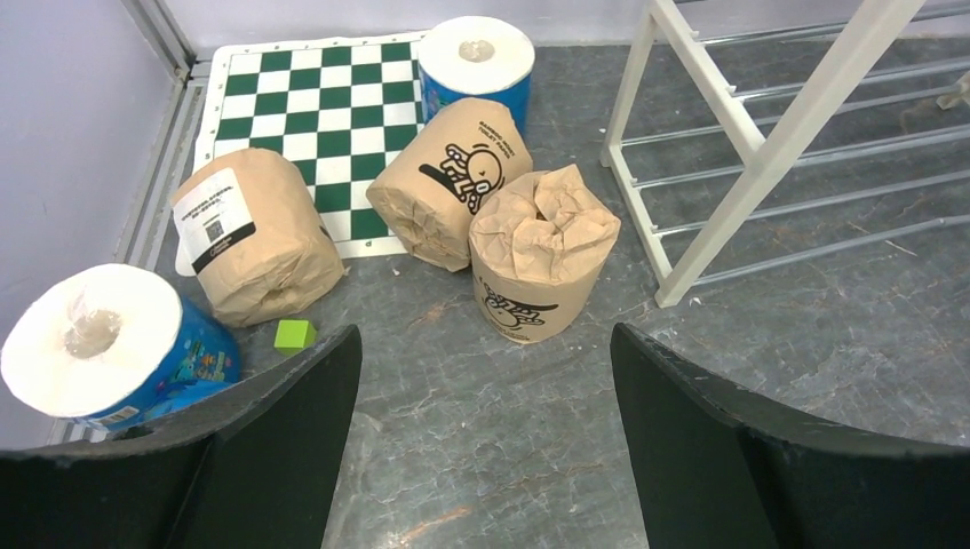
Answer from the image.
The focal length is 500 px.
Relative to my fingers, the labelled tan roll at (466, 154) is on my left.
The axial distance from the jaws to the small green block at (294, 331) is 15.0 centimetres.
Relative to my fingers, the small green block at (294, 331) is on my left.
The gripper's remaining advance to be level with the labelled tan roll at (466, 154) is 25.4 centimetres.
